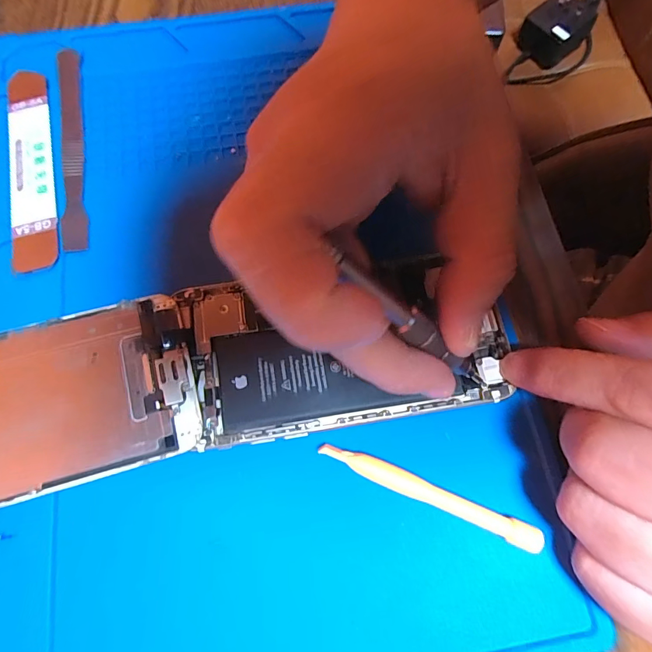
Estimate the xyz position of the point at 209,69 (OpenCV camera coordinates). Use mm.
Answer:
(-62, -137, 214)

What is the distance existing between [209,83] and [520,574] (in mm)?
266

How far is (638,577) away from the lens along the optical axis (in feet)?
0.381

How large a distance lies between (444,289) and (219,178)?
4.89 inches

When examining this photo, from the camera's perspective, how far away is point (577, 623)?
0.452 ft

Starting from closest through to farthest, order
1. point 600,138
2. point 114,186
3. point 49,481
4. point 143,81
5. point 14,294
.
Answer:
point 49,481, point 14,294, point 114,186, point 143,81, point 600,138

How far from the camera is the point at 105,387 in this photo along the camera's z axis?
153 millimetres

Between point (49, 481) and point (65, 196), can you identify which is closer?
point (49, 481)

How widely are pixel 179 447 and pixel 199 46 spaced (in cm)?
21.1

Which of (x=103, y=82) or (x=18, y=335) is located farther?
(x=103, y=82)

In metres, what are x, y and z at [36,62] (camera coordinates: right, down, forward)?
(-0.152, -0.139, 0.211)

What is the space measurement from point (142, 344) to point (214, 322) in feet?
0.094

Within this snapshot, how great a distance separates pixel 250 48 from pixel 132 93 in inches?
2.68

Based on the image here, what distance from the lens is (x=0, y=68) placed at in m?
0.210

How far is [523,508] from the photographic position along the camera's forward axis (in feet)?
0.490

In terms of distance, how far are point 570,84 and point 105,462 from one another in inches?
31.32

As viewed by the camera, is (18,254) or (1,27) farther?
(1,27)

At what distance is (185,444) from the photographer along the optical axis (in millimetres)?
147

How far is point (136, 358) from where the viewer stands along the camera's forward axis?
15.5cm

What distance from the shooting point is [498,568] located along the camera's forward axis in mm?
152

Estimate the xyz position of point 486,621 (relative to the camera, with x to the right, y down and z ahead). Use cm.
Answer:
(5.7, 10.4, 14.1)

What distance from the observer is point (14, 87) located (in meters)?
0.206

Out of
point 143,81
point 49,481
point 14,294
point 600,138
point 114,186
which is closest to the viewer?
point 49,481
